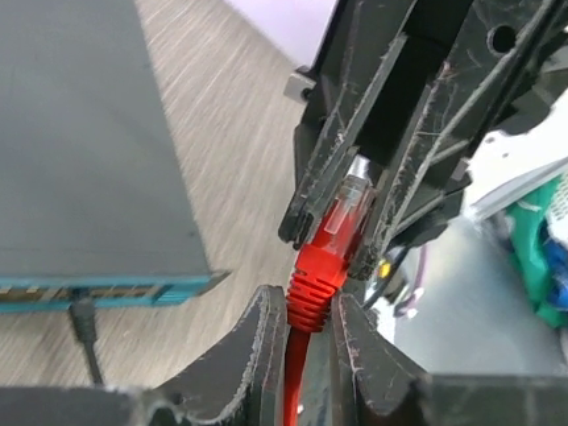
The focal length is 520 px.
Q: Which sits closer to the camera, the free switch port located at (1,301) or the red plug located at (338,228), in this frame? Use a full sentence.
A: For the free switch port located at (1,301) versus the red plug located at (338,228), closer to the camera is the red plug.
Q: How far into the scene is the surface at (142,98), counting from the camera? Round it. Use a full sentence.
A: From the viewpoint of this photo, the surface at (142,98) is 16 in away.
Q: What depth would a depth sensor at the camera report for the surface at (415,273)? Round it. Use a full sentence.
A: In this image, the depth of the surface at (415,273) is roughly 24 in.
